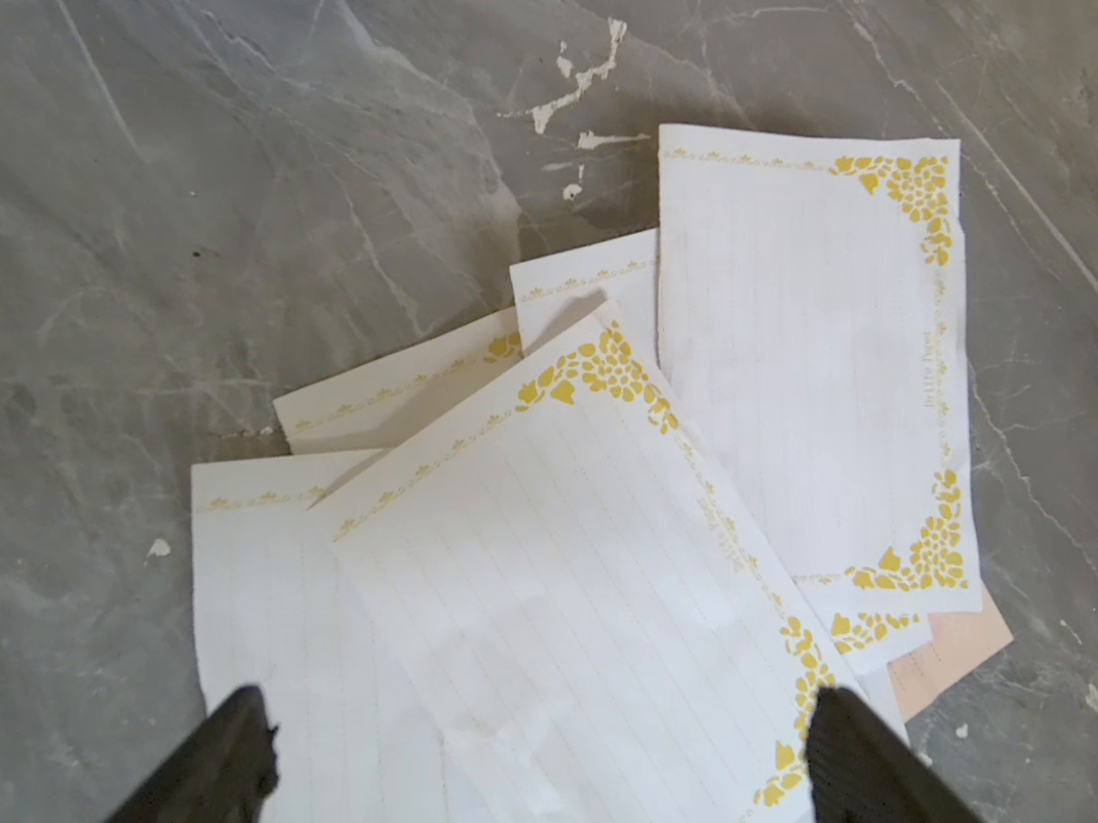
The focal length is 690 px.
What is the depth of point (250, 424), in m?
0.18
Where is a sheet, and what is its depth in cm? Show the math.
Position in the image: (810, 268)
Endpoints: (671, 376), (965, 360)
Apparent size = √((965 - 671)² + (376 - 360)²) = 294 px
Real size ≈ 10.0 cm
Distance from the camera = focal length · real size / apparent size = 690 · 10.0 / 294 = 23.5 cm
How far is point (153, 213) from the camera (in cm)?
18.8
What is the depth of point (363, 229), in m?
0.21
